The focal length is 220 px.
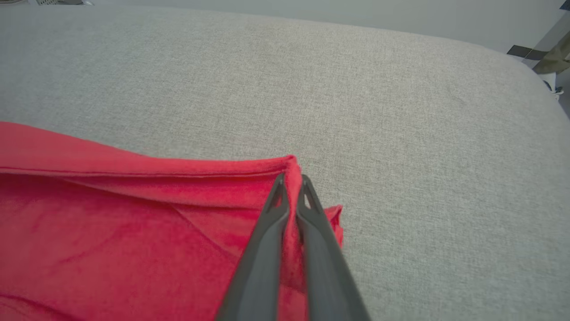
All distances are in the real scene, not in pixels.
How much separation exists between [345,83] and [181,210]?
0.640 feet

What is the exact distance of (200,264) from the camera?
143 millimetres

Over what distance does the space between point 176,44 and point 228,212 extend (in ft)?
0.748

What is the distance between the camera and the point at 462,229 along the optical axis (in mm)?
154

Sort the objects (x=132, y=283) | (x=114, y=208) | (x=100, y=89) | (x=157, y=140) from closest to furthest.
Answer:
(x=132, y=283)
(x=114, y=208)
(x=157, y=140)
(x=100, y=89)

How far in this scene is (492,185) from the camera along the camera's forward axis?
17.2cm

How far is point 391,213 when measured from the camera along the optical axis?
0.159 meters

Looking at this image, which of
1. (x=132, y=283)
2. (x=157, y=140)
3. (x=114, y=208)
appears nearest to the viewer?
(x=132, y=283)

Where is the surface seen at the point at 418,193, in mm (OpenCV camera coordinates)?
(103, 26, 167)

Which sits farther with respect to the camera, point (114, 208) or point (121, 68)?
point (121, 68)

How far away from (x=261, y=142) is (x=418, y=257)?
0.467 feet

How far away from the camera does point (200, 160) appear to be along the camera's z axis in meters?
0.177

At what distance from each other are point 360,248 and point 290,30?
0.278 meters

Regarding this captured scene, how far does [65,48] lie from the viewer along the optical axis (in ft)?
0.883

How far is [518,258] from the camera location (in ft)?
0.477

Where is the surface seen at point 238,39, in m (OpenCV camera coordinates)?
(-0.057, -0.151, 0.274)

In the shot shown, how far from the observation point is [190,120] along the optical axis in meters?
0.200

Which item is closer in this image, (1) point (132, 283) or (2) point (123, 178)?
(1) point (132, 283)

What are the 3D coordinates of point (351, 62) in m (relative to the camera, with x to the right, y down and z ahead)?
(0.078, -0.112, 0.251)

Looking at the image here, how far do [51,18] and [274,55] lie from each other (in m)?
0.389

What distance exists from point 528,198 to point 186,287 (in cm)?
26.8

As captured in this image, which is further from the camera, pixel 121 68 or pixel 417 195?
pixel 121 68

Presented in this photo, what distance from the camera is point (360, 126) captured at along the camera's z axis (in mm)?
198
